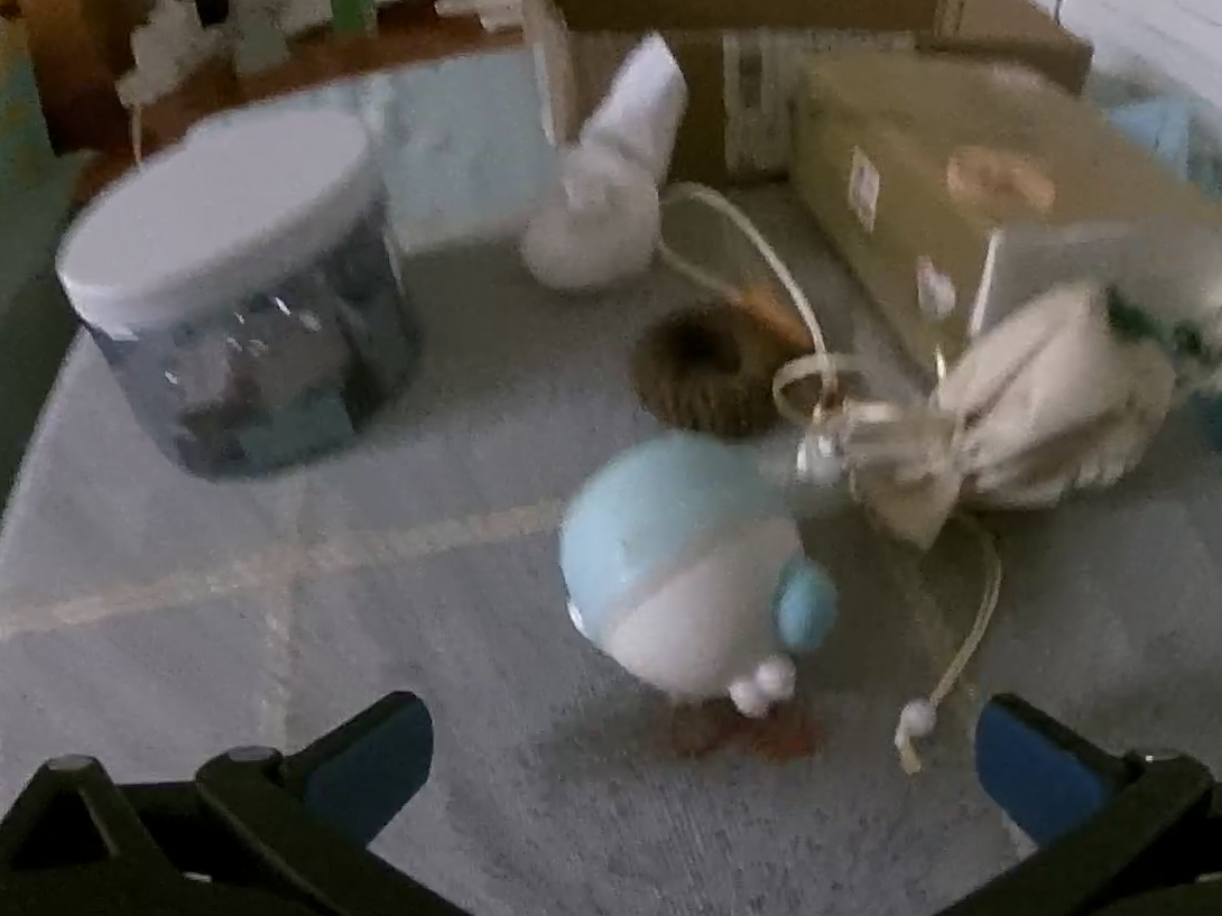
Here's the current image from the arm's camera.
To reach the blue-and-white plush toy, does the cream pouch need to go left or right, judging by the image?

left

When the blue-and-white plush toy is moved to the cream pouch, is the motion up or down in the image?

up

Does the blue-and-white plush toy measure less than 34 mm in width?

no

